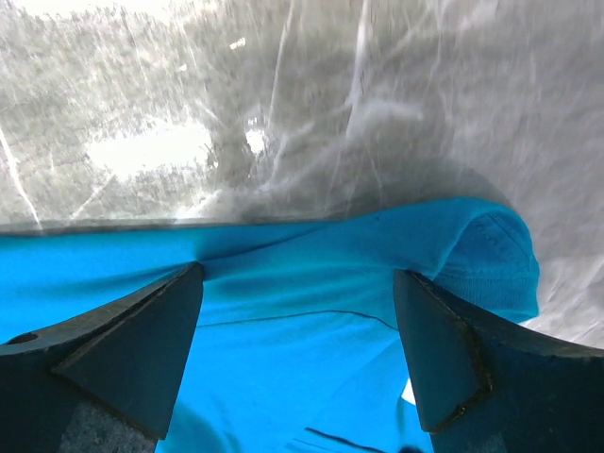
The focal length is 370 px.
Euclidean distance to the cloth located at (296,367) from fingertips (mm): 60
